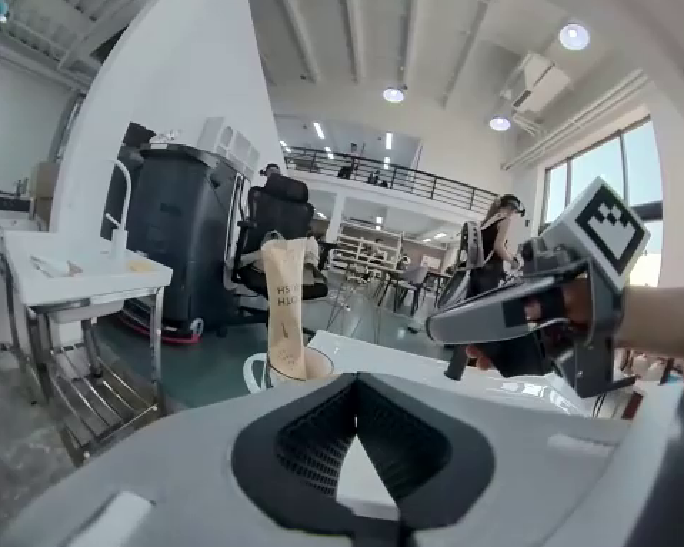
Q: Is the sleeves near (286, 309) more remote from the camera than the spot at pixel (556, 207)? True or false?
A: false
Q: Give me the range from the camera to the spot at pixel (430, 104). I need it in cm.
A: 500.4 cm
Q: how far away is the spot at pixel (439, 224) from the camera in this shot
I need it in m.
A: 5.808 m
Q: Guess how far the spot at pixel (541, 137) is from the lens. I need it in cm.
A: 359.0 cm
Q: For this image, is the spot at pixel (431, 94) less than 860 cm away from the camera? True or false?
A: true
